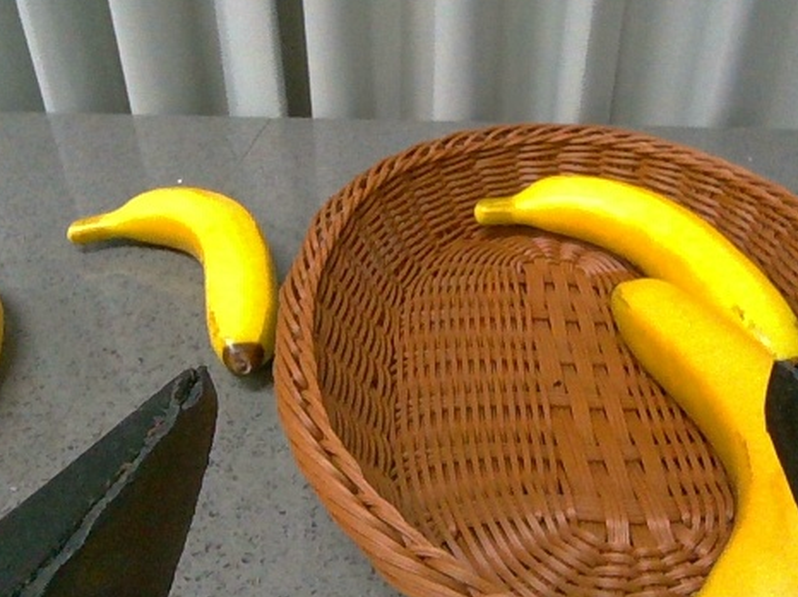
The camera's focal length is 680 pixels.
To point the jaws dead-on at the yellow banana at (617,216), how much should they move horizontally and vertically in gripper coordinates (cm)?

Right: 10.5 centimetres, down: 11.7 centimetres.

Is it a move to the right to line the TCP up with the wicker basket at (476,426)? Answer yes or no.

Yes.

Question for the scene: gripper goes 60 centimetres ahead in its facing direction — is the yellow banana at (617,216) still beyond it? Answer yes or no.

No.

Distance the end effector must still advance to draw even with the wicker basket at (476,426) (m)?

0.131 metres.

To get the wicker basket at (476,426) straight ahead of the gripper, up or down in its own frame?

Down.

